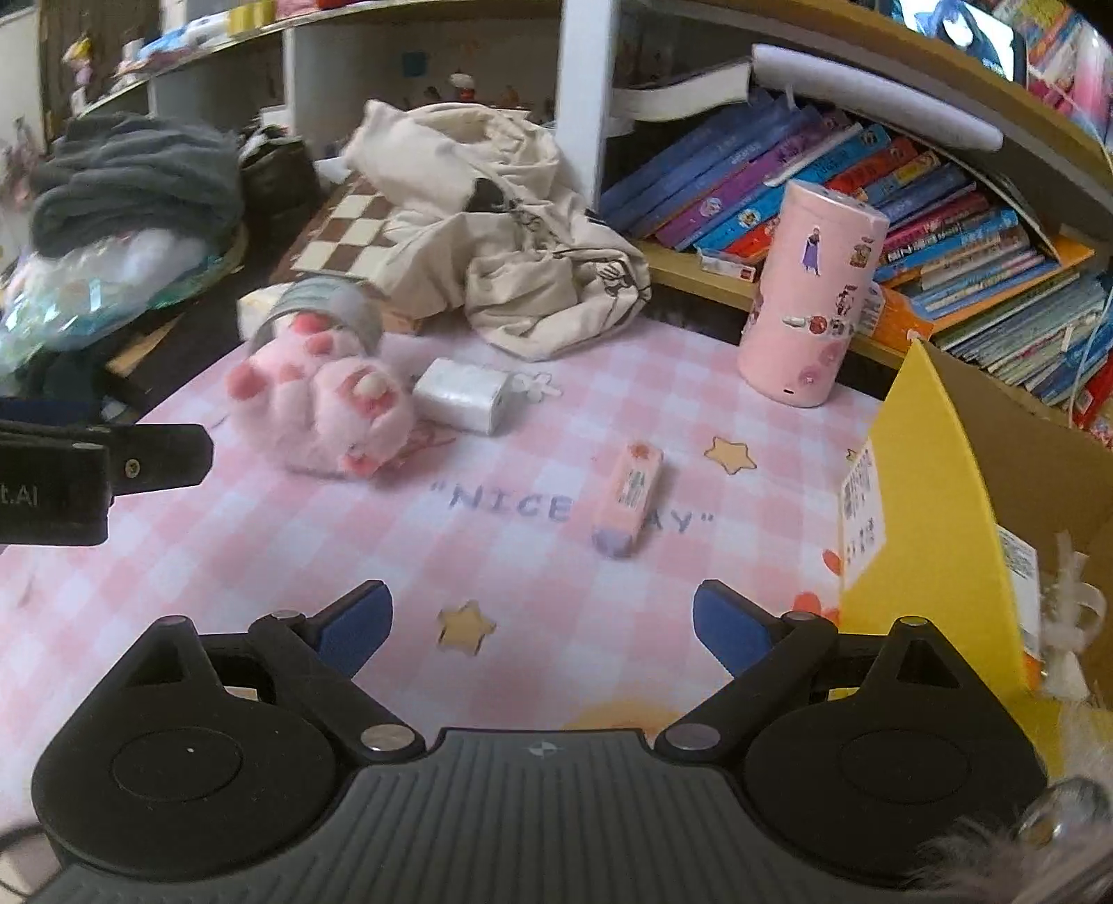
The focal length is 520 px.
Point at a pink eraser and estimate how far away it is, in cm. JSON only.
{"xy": [629, 498], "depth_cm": 26.3}
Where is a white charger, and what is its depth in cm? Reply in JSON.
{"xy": [464, 396], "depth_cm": 30.3}
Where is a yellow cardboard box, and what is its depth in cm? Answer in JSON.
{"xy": [933, 501], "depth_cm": 17.0}
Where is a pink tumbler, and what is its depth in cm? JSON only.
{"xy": [810, 293], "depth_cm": 31.1}
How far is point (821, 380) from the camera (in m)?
0.350
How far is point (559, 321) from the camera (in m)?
0.387
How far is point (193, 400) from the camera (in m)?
0.325
